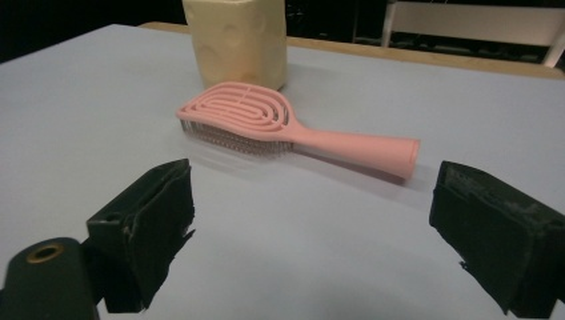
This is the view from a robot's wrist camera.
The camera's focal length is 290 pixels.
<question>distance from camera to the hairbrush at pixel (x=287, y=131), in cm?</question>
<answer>around 24.9 cm</answer>
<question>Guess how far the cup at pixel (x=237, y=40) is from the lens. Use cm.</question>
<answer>around 27.1 cm</answer>
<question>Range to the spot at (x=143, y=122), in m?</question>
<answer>around 0.319 m</answer>
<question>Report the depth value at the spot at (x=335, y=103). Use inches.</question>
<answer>around 12.8 in</answer>
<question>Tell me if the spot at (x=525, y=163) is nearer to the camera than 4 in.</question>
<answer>nope</answer>
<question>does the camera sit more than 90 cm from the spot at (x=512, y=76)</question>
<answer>nope</answer>
